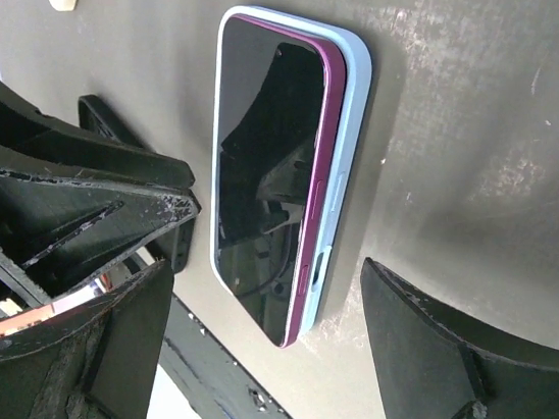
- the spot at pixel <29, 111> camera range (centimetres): 19
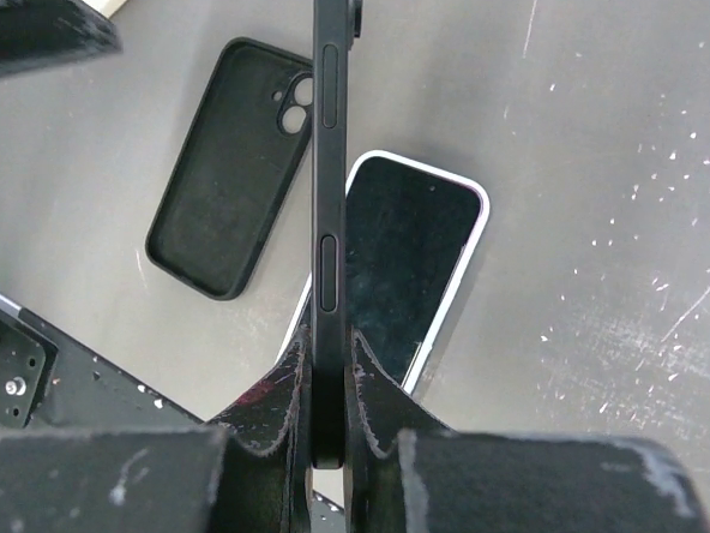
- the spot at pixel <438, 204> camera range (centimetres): 24
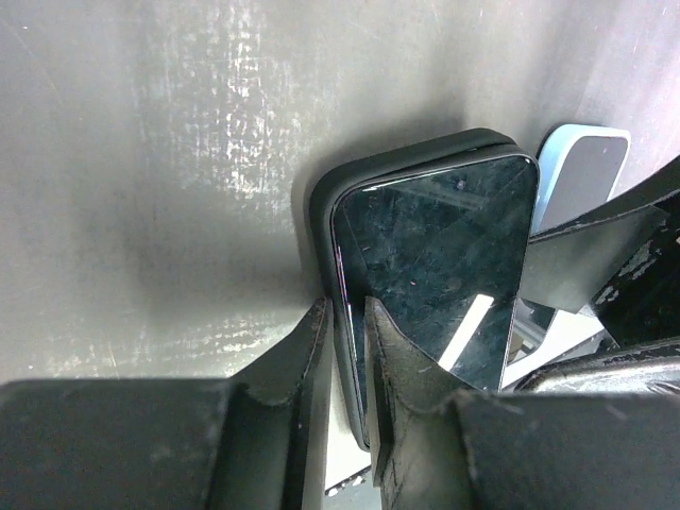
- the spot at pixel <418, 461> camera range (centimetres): 5
